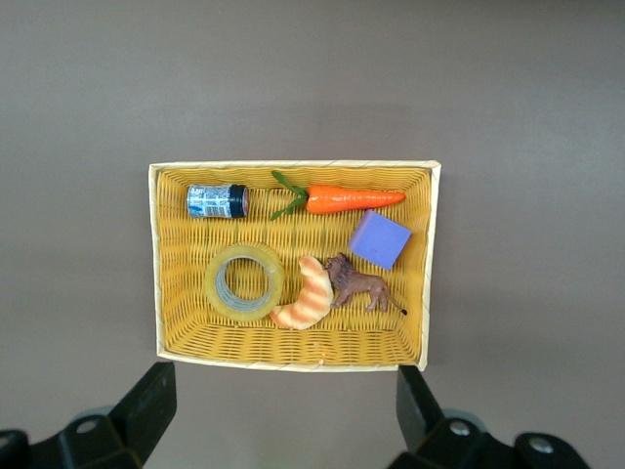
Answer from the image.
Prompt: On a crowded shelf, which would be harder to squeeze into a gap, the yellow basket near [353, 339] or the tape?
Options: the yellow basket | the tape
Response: the yellow basket

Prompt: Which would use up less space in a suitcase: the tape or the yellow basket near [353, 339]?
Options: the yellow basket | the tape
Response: the tape

